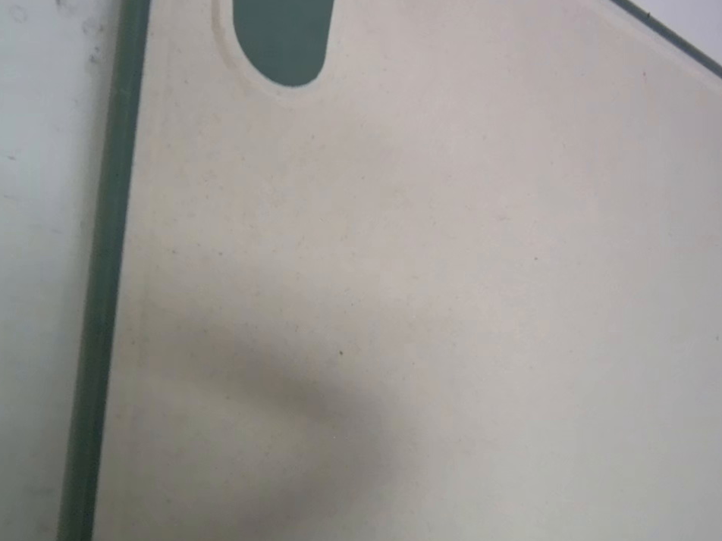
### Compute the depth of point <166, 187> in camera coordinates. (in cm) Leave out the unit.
10.7

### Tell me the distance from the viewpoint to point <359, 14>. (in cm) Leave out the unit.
14.6

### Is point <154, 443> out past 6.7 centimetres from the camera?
Yes

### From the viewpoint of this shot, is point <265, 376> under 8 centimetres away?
No

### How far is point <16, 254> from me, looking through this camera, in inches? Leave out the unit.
3.6

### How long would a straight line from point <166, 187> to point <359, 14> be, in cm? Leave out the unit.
7.4

